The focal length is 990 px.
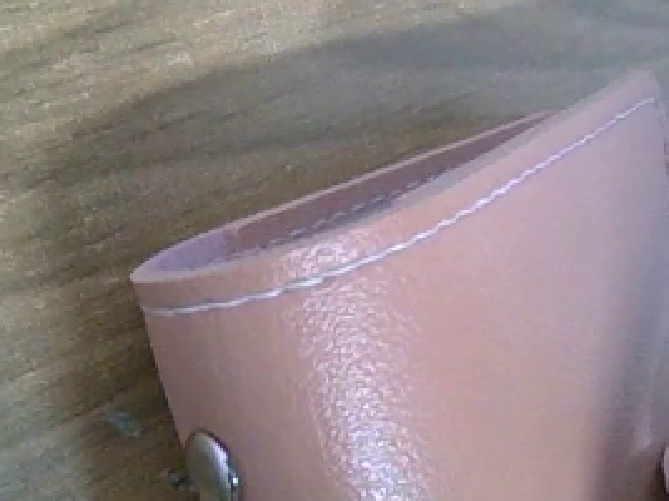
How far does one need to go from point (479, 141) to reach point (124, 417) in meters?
0.044

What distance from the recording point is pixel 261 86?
0.323 feet

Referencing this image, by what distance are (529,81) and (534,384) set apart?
0.053 meters

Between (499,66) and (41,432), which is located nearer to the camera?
(41,432)

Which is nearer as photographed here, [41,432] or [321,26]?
[41,432]

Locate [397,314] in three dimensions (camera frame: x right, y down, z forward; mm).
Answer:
(5, 5, 77)

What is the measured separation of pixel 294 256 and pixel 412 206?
0.039 feet

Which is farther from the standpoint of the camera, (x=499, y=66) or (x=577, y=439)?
(x=499, y=66)

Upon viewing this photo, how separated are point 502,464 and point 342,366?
21 mm

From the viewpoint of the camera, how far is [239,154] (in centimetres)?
9.6

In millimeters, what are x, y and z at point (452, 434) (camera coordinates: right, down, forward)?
(10, 15, 81)

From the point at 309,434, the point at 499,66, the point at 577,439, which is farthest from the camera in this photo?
the point at 499,66

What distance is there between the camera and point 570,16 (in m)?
0.137

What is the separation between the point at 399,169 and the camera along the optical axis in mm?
100

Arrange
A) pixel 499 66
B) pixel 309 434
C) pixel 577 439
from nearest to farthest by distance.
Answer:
1. pixel 309 434
2. pixel 577 439
3. pixel 499 66

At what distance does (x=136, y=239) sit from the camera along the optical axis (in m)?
0.088

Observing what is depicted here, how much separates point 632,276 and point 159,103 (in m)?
0.053

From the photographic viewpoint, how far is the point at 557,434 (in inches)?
3.69

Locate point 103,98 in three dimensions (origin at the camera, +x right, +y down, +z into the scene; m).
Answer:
(-0.019, -0.012, 0.086)

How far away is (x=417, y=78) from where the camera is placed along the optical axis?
0.114 meters

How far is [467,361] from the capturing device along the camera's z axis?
0.270 ft

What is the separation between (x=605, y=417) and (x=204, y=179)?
48 millimetres

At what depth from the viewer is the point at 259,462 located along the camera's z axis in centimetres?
7.6
